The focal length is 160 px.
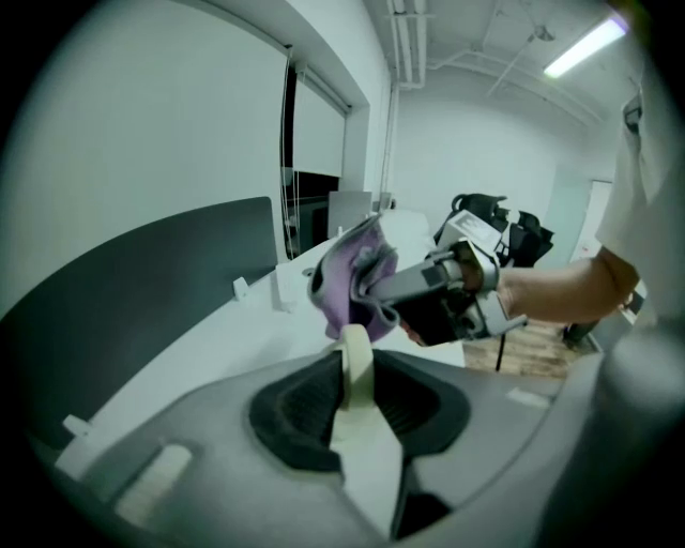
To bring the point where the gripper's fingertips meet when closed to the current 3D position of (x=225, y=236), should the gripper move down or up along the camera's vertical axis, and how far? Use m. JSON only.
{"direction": "up", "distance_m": 0.139}

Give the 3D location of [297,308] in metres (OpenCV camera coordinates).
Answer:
(-0.138, 0.096, 0.404)

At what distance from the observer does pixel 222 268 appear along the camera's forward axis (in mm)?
338

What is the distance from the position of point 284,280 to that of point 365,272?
1.149 ft

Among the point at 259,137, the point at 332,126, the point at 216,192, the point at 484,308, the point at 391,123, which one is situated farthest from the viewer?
the point at 391,123

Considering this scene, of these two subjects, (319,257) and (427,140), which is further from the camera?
(427,140)

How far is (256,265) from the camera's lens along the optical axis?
44.3cm

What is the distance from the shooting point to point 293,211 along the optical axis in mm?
845

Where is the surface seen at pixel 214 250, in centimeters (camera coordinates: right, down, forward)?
(-31.3, -4.9, 30.7)

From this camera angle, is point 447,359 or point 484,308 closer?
point 484,308

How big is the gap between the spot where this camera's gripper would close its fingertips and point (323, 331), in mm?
263

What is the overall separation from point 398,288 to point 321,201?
3.925 ft

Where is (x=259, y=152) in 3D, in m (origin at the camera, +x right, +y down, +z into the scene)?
(-0.358, -0.474, 0.504)

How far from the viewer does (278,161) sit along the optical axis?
0.608m

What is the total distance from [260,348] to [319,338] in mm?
127

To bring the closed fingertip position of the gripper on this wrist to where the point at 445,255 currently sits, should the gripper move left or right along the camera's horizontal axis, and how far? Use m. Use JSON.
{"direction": "right", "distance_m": 0.103}

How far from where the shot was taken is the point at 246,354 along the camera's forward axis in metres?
0.273

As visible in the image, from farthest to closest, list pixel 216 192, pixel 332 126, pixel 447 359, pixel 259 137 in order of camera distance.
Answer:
1. pixel 332 126
2. pixel 259 137
3. pixel 216 192
4. pixel 447 359

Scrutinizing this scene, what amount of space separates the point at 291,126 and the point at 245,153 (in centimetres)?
37.8

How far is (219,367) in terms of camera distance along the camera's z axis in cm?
23.6

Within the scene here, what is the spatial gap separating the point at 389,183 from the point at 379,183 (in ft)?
0.999

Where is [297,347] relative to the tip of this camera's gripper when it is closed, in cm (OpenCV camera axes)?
(-11.8, 10.3, 19.8)

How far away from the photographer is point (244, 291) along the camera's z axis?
1.356ft

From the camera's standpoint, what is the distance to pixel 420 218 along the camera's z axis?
1847 millimetres

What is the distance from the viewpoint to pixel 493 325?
0.468 feet

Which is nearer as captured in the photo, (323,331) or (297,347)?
(297,347)

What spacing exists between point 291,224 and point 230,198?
39.0cm
